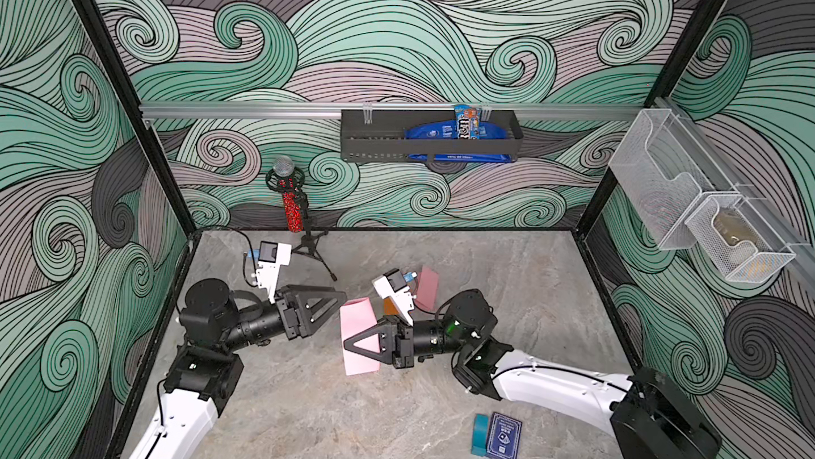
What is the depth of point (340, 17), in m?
0.840
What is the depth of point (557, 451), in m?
0.833
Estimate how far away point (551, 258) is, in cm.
117.2
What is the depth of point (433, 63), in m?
0.908
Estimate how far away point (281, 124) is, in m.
1.026
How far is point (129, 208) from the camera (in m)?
0.977
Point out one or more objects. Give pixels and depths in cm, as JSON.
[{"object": "blue snack packet", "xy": [467, 125], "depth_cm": 91.7}, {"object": "blue card box", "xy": [505, 432], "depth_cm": 83.9}, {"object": "small clear plastic bin", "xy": [735, 238], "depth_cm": 67.1}, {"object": "large clear plastic bin", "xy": [662, 173], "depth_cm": 80.1}]
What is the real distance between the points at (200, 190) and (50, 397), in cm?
63.7
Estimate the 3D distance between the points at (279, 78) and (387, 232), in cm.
51.8
